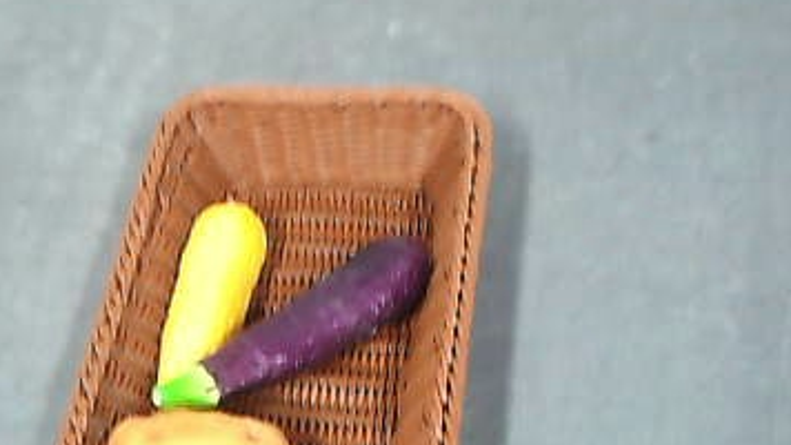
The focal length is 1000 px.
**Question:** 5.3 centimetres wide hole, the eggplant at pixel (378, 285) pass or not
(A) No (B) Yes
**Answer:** B

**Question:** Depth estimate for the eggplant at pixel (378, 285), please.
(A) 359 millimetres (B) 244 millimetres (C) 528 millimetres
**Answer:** C

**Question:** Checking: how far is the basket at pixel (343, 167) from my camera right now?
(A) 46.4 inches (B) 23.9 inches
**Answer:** B

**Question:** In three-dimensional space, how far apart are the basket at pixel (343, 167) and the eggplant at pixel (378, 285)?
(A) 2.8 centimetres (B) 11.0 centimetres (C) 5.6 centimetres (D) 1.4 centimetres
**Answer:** B

